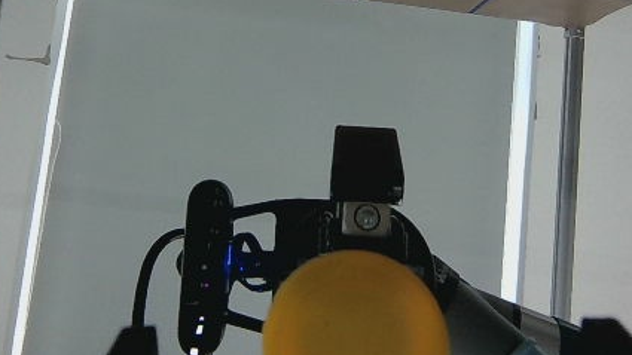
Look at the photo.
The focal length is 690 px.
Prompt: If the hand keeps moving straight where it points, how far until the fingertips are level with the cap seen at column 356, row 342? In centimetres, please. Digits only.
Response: 3.0

